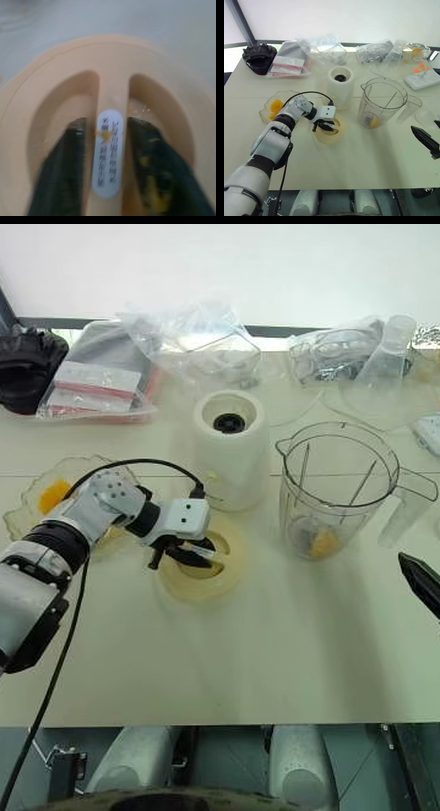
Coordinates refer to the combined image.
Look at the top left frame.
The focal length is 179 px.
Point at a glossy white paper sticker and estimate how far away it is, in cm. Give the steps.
Position in the image: (108, 153)
Edges: (104, 197), (111, 109)
Span in the image = sqrt((111 - 104)**2 + (197 - 109)**2) = 88 px
Physical span ~ 4.2 cm
Depth = focal length * physical span / span in the image = 179 * 4.2 / 88 = 8.5 cm
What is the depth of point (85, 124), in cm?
9.6
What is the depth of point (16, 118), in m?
0.098
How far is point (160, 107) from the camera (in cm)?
10.5
